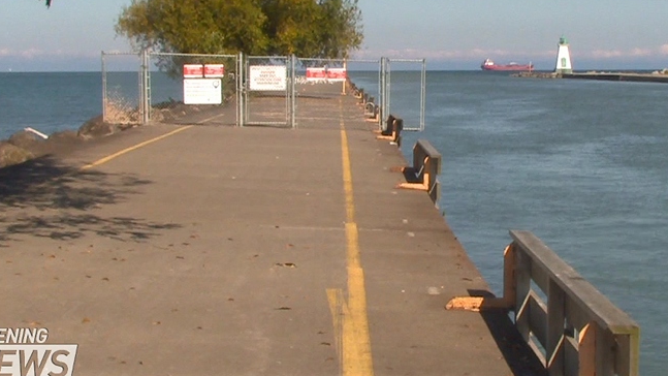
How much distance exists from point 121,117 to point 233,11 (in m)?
12.4

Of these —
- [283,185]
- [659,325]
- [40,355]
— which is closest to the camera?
[40,355]

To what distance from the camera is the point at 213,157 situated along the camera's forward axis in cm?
2039

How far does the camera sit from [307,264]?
10402 mm

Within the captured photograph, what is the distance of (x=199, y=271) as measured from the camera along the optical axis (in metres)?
10.1

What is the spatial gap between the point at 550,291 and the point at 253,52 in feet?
123

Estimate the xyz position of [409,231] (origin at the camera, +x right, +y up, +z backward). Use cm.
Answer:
(85, -49, -1250)

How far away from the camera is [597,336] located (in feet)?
20.0

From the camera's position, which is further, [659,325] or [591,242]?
[591,242]

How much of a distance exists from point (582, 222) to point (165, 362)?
48.3ft

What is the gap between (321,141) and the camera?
990 inches

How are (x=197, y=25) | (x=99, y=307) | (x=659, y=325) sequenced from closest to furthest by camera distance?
(x=99, y=307) → (x=659, y=325) → (x=197, y=25)

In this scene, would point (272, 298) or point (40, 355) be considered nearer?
point (40, 355)

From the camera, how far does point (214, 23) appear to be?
4164 cm

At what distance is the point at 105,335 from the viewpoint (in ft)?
25.6

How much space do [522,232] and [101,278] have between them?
144 inches

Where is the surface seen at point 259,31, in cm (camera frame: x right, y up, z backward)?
(-294, 619, -4379)

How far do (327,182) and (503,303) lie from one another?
8.40m

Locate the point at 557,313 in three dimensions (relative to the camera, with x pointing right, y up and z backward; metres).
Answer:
(1.41, -0.80, -7.04)

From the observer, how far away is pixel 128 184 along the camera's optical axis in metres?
16.0

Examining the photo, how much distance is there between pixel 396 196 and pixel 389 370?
8.27 meters

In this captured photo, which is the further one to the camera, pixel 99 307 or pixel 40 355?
pixel 99 307

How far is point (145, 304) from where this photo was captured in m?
8.74
